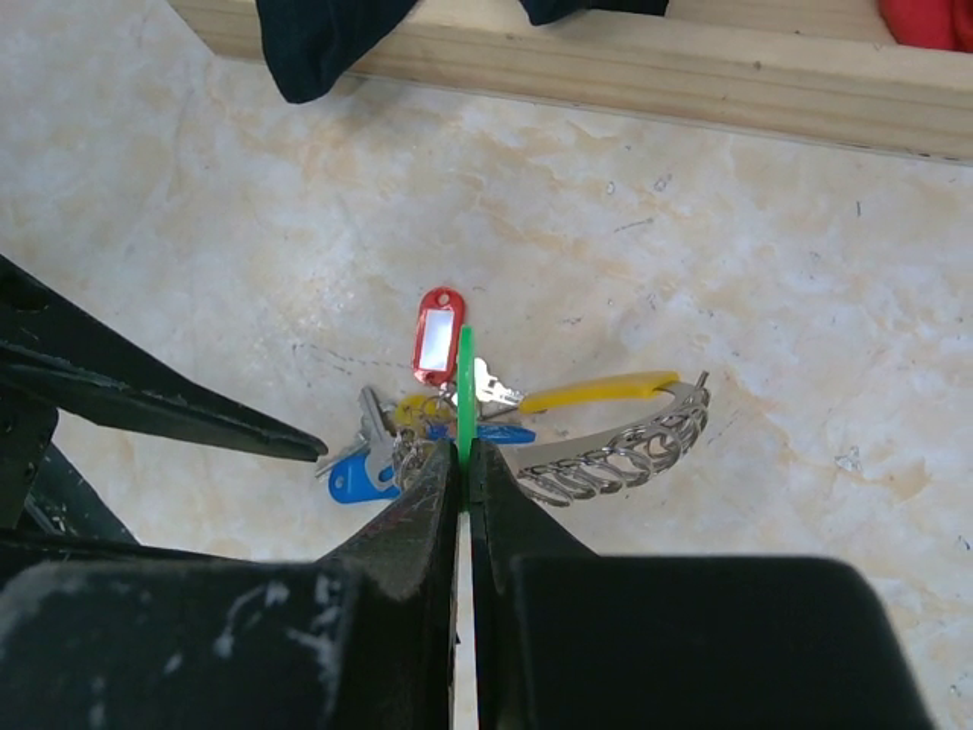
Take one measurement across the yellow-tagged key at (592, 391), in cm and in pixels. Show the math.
True size ~ 7.1 cm
Endpoints: (524, 401), (676, 380)
Size in the image = sqrt((676 - 524)**2 + (401 - 380)**2) = 153 px
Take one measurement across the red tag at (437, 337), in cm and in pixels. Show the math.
True size ~ 4.9 cm
Endpoints: (431, 385), (445, 287)
Size in the image = sqrt((445 - 431)**2 + (385 - 287)**2) = 99 px
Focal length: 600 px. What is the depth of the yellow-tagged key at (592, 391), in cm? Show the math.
Depth = focal length * true size / size in the image = 600 * 7.1 / 153 = 27.8 cm
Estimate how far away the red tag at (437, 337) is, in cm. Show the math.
Depth = focal length * true size / size in the image = 600 * 4.9 / 99 = 29.7 cm
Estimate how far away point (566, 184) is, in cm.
29.5
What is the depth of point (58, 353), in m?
0.125
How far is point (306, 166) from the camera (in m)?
0.313
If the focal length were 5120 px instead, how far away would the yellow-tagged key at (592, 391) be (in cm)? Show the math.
Depth = focal length * true size / size in the image = 5120 * 7.1 / 153 = 237.6 cm
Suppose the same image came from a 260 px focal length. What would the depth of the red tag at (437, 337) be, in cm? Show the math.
Depth = focal length * true size / size in the image = 260 * 4.9 / 99 = 12.9 cm
